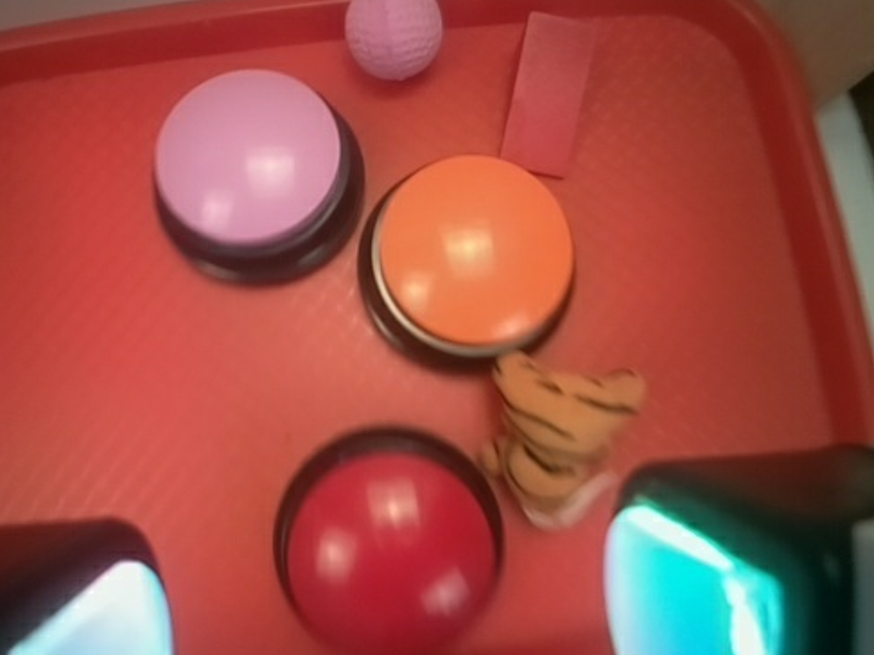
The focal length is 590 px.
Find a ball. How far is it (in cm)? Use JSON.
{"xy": [393, 26], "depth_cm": 23.7}
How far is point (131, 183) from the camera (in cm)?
26.5
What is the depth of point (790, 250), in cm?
27.1
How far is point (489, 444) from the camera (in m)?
0.249
